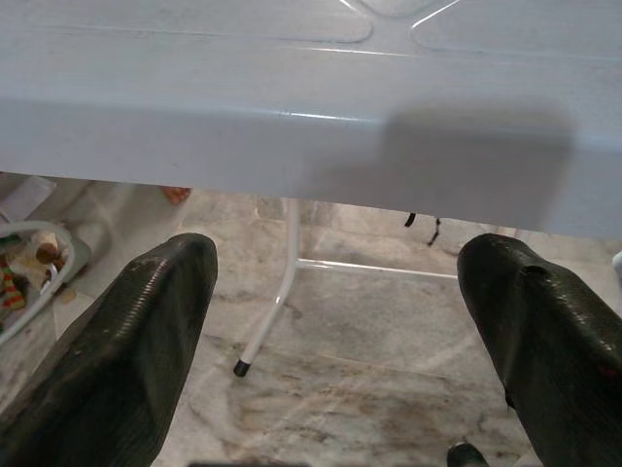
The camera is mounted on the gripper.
Input: distance from camera to the point at (57, 287) in mm? No need to be exact. Spell it out.
Output: Eight hundred fifty-eight millimetres
Input: What's the camera depth reading for the point at (564, 378) in mm? No need to be exact. Spell it out.
Output: Sixty-one millimetres
Input: Compute the depth of the point at (513, 129) in camera coordinates. I need it in mm. No need to be exact. Spell it out.
Output: Ninety-six millimetres
